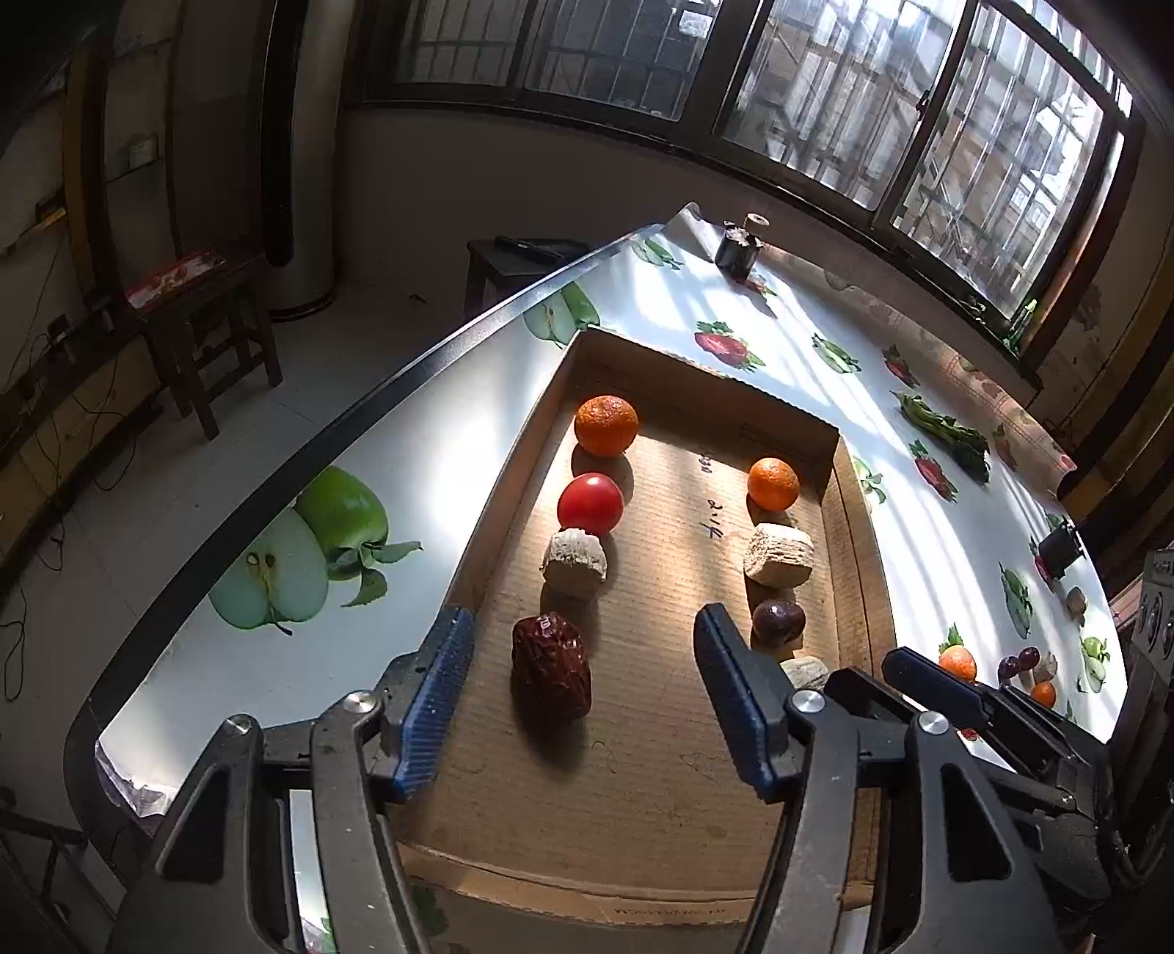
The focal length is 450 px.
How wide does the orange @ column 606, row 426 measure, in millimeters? 35 millimetres
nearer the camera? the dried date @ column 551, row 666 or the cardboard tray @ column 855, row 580 The dried date
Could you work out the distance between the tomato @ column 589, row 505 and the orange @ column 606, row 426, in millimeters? 55 millimetres
